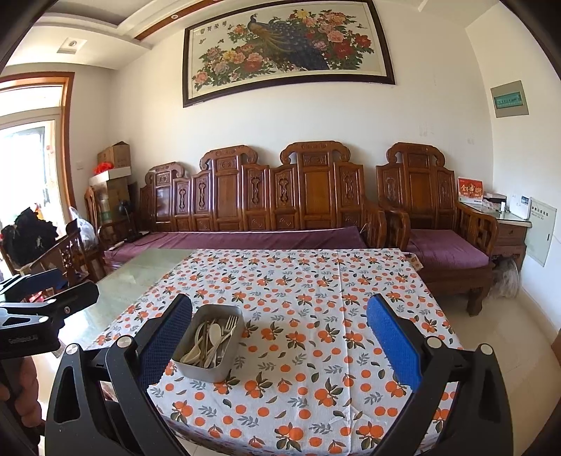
lens-to-pixel column 442, row 115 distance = 3.8 feet
lens-to-pixel column 262, row 312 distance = 1.9 feet
lens-to-pixel column 313, row 187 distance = 5.0 feet
lens-to-pixel column 283, row 314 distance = 1.9 feet
lens-to-pixel column 420, row 232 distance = 4.2 feet
lens-to-pixel column 196, row 200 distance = 5.8 feet
